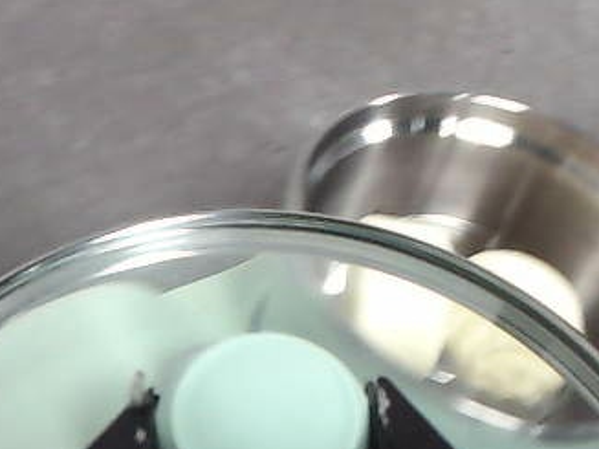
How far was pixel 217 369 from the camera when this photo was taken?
11.3 cm

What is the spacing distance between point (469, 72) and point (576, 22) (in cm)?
13.7

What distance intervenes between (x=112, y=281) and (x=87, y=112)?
1.138 feet

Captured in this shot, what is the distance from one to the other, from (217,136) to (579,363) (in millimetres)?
368

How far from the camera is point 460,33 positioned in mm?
651

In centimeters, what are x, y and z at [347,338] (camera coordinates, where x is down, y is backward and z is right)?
(2.8, -20.3, 1.1)

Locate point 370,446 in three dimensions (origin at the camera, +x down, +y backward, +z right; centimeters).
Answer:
(2.9, -10.9, 0.9)

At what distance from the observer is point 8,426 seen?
0.17m

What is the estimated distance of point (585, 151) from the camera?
36.2 centimetres

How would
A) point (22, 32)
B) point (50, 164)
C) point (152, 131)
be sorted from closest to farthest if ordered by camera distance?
point (50, 164) < point (152, 131) < point (22, 32)

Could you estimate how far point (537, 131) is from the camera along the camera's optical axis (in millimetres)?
364

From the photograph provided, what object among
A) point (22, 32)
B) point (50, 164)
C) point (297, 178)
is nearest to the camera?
point (297, 178)

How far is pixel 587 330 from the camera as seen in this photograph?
359mm

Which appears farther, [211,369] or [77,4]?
[77,4]

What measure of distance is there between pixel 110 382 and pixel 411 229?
19.1cm

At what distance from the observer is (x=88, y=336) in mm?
181

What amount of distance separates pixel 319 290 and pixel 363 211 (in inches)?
6.29

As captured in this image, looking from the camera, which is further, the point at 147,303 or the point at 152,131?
the point at 152,131

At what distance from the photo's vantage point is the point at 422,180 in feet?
1.21

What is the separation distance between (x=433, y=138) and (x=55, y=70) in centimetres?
27.7

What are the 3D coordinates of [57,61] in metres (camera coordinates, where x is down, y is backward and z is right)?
(-0.106, -0.534, -0.157)

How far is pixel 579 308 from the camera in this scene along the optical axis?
0.36m

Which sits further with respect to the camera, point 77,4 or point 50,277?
point 77,4
